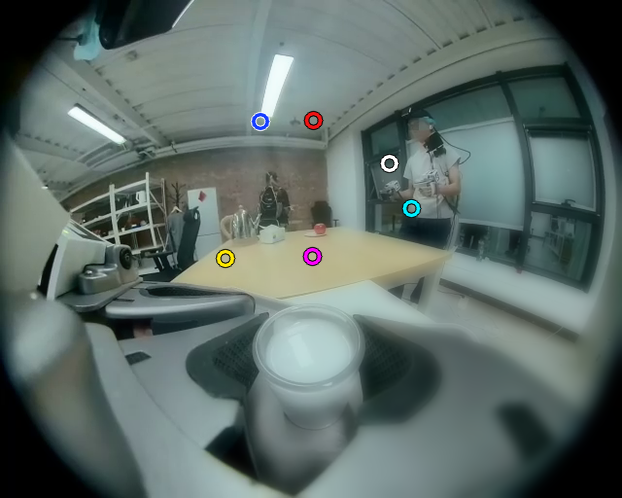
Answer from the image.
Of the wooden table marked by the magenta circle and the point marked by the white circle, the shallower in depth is the wooden table marked by the magenta circle.
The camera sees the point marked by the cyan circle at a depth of 0.99 m.
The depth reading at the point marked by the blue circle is 2.30 m.
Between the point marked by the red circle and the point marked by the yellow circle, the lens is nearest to the point marked by the yellow circle.
